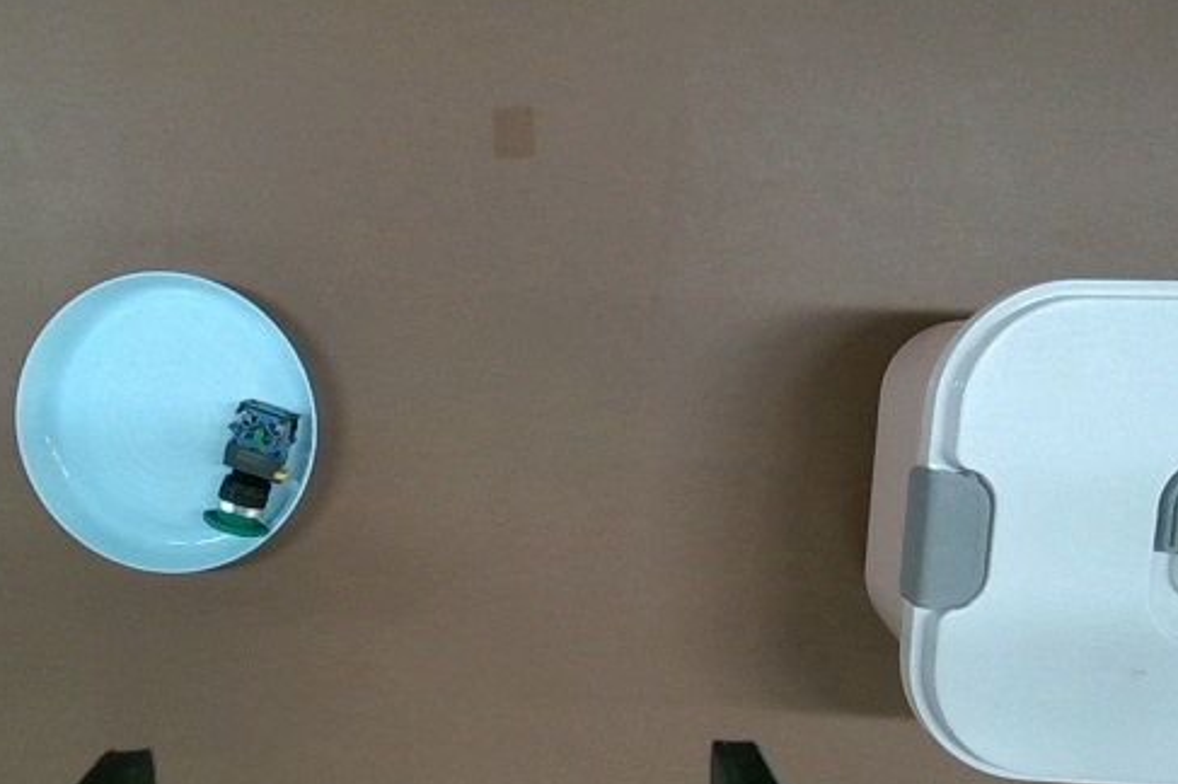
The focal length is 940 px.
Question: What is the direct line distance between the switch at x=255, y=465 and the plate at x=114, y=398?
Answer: Looks like 10.7 centimetres.

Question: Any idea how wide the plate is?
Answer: Close to 18.4 centimetres.

